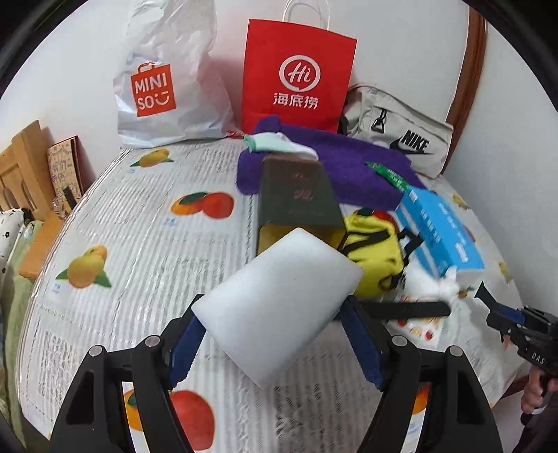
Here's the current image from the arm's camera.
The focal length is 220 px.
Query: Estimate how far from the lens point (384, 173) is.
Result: 381 mm
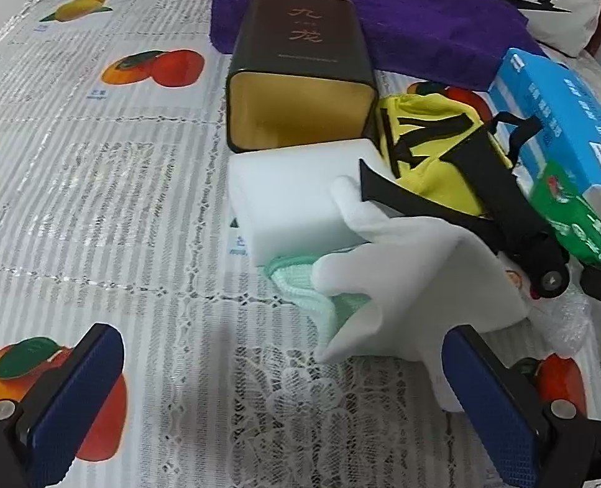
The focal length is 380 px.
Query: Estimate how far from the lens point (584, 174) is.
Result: 190 mm
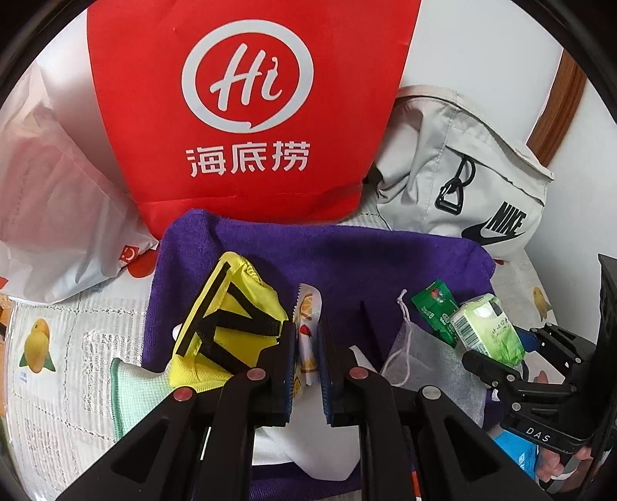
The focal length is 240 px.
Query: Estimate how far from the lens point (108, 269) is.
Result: 173 mm
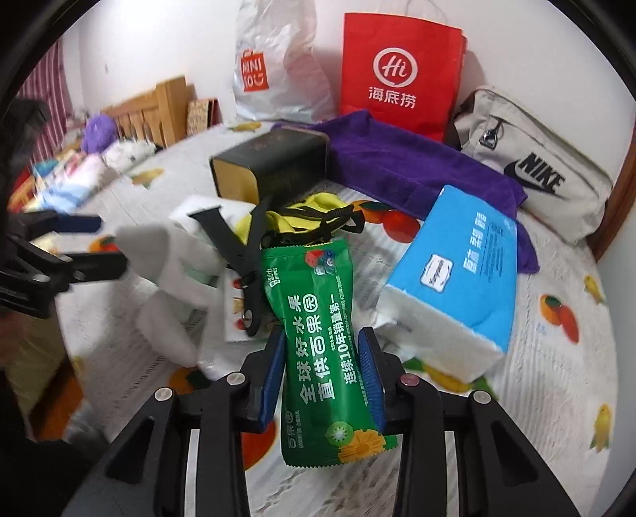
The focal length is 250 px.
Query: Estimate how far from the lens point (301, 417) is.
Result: 90 mm
